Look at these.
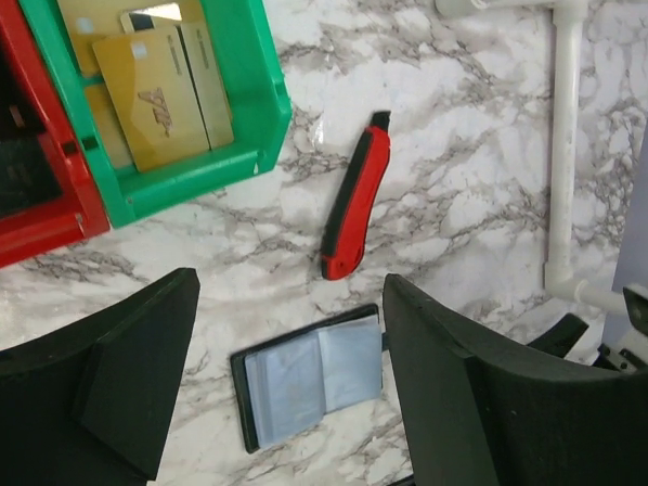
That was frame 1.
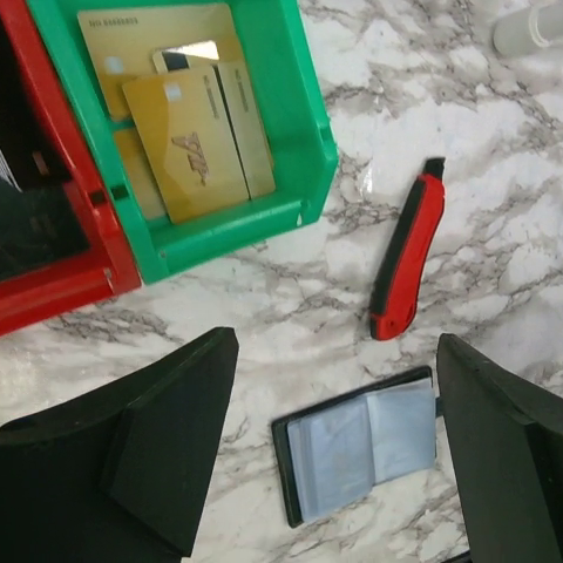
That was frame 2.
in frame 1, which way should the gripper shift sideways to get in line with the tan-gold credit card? left
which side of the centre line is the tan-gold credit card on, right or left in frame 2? left
